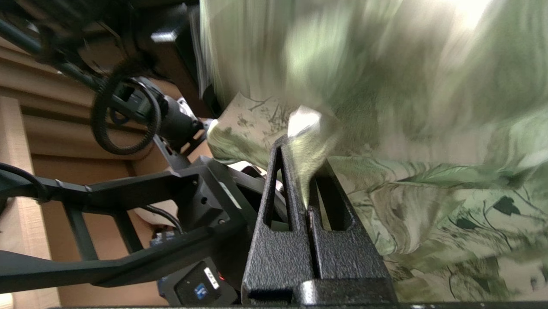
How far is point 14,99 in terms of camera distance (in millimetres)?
1185

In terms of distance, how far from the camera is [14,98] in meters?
1.191

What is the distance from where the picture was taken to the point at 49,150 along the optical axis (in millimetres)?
1448

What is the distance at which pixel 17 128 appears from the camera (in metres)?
1.125

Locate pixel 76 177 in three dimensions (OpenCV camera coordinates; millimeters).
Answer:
(-1110, 131, 1550)

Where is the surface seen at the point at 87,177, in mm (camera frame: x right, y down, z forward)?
(-1087, 133, 1607)

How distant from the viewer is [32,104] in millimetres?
1258

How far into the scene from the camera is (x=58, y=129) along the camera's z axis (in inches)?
55.58

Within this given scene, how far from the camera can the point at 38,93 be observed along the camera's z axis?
125.0cm

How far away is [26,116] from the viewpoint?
1.274 meters

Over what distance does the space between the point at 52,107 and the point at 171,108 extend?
116.7cm

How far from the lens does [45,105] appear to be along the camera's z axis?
130.1 cm

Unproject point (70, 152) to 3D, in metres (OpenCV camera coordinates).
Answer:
(-1.133, -0.012, 1.535)
